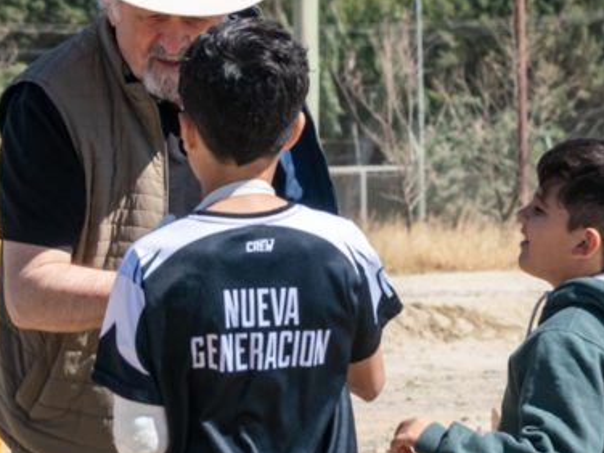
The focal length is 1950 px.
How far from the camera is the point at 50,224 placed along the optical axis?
4086mm

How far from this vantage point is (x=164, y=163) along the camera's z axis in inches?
169

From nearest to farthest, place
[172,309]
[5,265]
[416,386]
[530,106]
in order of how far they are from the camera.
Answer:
[172,309] < [5,265] < [416,386] < [530,106]

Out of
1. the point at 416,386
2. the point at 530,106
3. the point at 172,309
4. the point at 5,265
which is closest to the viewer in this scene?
the point at 172,309

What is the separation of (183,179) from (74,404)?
21.8 inches

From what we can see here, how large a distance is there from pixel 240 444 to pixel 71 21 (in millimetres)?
32965

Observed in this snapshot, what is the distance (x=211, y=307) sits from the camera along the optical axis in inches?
131

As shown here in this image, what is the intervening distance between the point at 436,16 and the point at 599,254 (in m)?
35.7

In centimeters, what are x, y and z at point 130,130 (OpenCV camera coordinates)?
(-37, -21, 423)

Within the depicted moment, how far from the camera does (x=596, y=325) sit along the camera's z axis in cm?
393

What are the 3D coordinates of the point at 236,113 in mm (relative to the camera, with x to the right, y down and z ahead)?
(-114, -199, 3429)

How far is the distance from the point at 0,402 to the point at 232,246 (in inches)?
48.5

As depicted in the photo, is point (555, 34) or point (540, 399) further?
point (555, 34)

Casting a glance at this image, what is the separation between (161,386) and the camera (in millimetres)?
3380

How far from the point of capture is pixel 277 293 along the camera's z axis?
3.36 meters

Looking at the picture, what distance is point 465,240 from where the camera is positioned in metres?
21.3

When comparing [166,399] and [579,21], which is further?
[579,21]

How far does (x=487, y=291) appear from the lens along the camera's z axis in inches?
701

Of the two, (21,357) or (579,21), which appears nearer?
(21,357)

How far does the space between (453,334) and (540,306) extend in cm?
1153

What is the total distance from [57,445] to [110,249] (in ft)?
1.44

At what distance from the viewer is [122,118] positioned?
4.22 meters

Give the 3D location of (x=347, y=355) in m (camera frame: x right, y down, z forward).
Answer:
(0.08, 0.23, 3.49)
